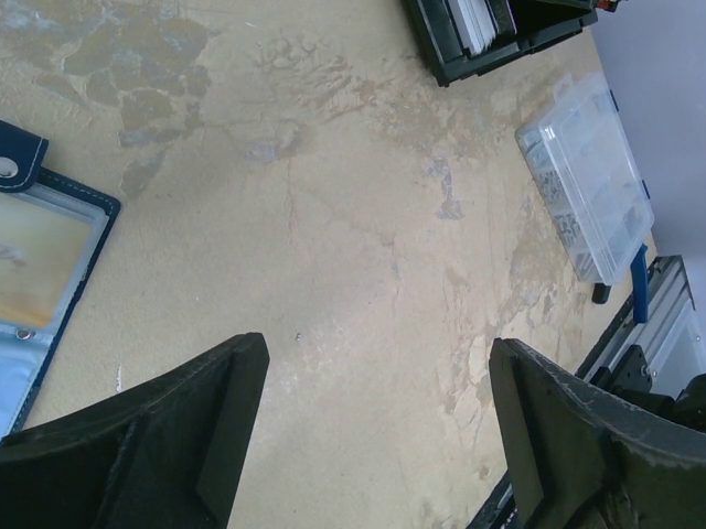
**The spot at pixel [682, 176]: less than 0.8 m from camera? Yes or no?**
yes

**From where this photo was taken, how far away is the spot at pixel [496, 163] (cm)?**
Approximately 45.3 cm.

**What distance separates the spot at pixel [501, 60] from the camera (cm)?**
Its depth is about 37.1 cm.

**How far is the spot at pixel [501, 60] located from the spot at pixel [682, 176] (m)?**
Looks like 0.422 m.

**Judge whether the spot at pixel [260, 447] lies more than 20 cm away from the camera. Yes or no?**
yes

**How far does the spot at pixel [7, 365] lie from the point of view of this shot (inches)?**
The camera is 9.2 in from the spot at pixel [7, 365].

